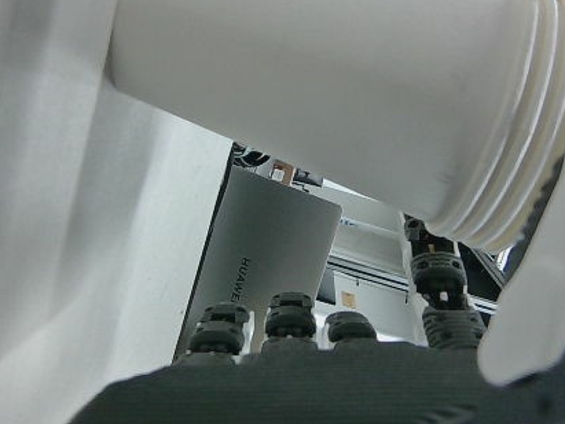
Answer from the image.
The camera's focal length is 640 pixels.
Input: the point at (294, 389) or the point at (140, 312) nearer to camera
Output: The point at (294, 389).
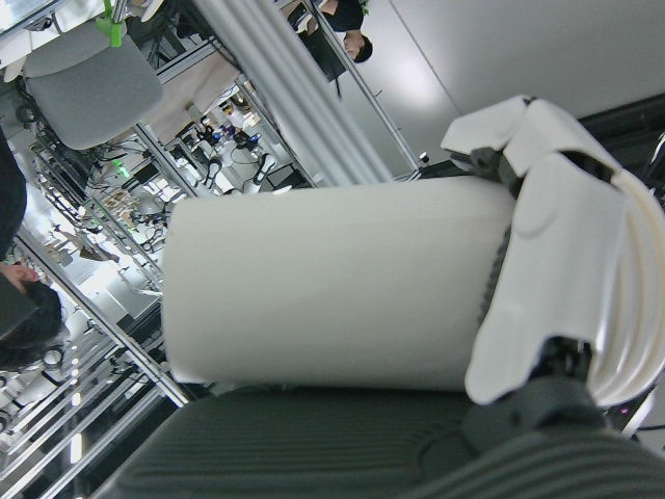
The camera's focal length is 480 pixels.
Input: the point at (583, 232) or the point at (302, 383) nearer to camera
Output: The point at (583, 232).
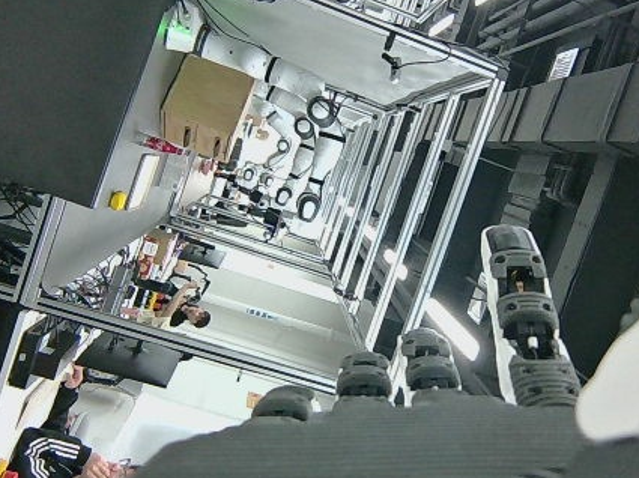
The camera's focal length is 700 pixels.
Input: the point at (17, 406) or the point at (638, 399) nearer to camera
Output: The point at (638, 399).
